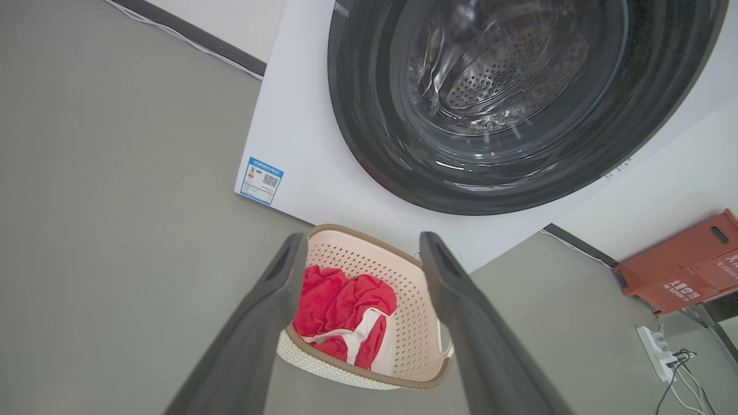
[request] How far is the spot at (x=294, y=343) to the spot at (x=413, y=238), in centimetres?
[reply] The distance is about 35.7 cm.
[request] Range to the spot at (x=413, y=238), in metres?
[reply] Around 0.639 m.
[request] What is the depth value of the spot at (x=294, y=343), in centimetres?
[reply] Depth: 35.8 cm.
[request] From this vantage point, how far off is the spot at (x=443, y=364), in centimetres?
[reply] Maybe 44.4 cm.
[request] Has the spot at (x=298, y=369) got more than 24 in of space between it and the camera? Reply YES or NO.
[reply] NO
